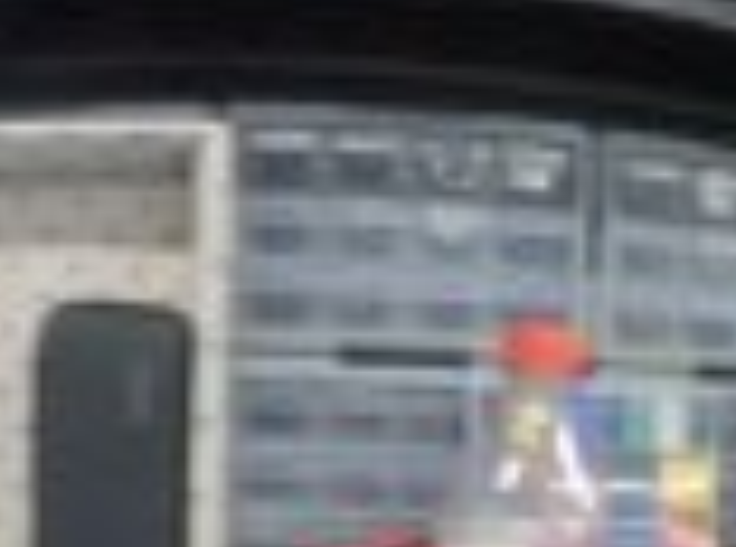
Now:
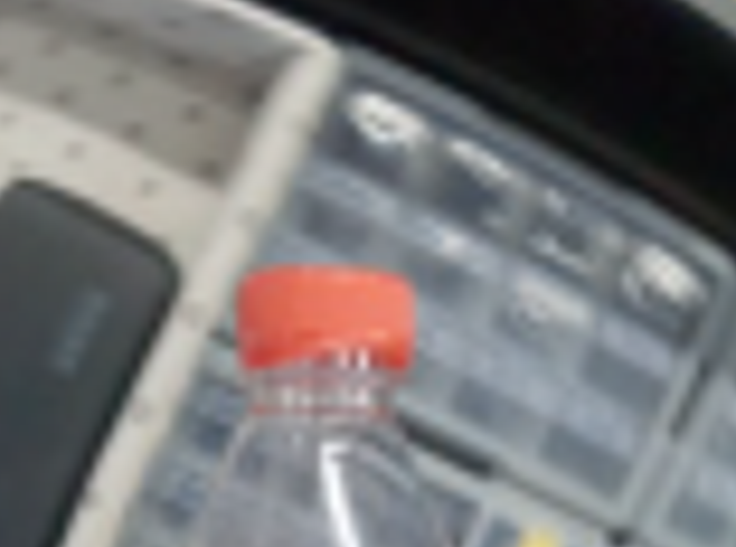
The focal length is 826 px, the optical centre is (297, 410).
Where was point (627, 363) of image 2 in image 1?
[531, 237]
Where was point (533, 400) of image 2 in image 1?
[476, 296]
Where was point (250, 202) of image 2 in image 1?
[216, 252]
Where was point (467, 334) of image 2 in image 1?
[408, 270]
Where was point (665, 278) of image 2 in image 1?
[533, 162]
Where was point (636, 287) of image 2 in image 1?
[517, 179]
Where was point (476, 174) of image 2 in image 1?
[363, 155]
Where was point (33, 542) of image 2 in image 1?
out of view
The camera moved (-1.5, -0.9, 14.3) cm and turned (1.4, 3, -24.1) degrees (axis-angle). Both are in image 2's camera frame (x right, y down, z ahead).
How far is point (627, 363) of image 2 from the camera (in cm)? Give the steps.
Same point in image 1: (531, 237)
Lens distortion: too large to triangulate
Estimated depth ≈ 45.6 cm
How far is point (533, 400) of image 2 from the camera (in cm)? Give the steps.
Same point in image 1: (476, 296)
Lens distortion: small
With the camera's turn undone = (476, 296) rotated by (-1.4, -3, 24.1) degrees = (458, 390)
Shift in x = 458 − 533 = -75 px
Pixels from centre = 458 − 297 = 161 px
Depth = (focal length × move right − pixels from centre × move ahead) ÷ shift = (826 × (-1.5) − 161 × 14.3) ÷ (-75) = (-1239 − 2302.3) ÷ (-75) = -3541.3 ÷ (-75) = 47.2 cm
